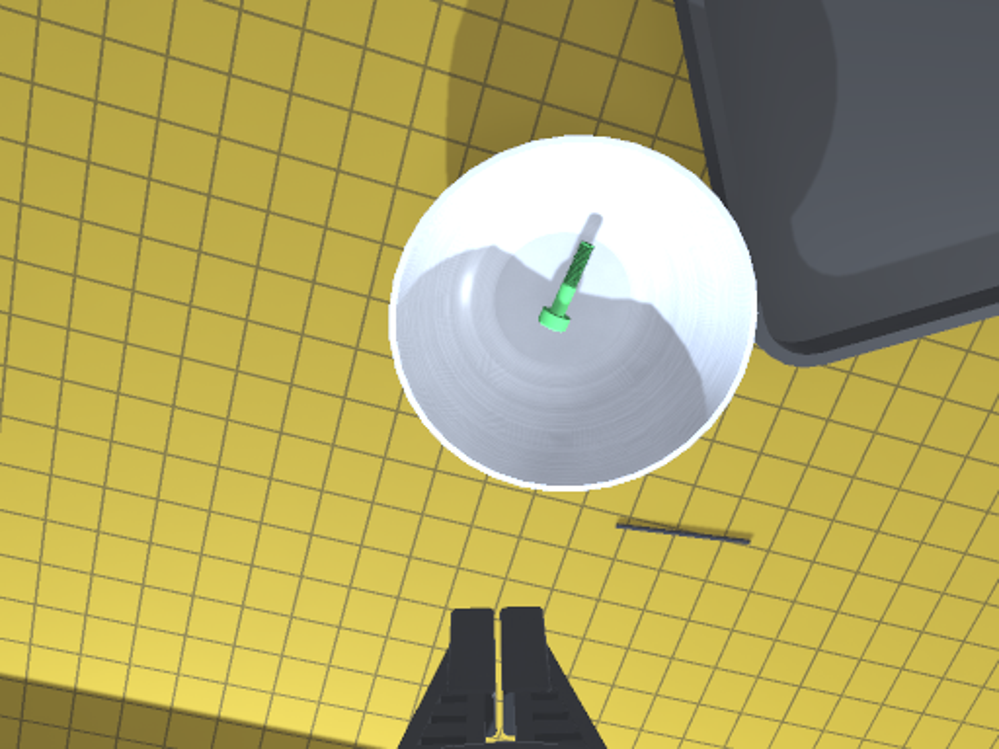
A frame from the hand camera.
Work out how far left or right the driver bit at (683, 533) is from the claw. Reply in plain English.
Probably 0.111 meters right.
Work out how far left or right the point at (877, 650) is from the claw. Reply in plain English.
Probably 0.239 meters right.
Work out how far left or right the tray at (853, 162) is from the claw. Reply in plain English.
Probably 0.179 meters right.
Work out how far left or right the point at (978, 192) is from the claw. Reply in plain English.
Probably 0.245 meters right.
Work out how far left or right the bolt at (566, 291) is from the claw. Reply in plain English.
Probably 0.039 meters right.
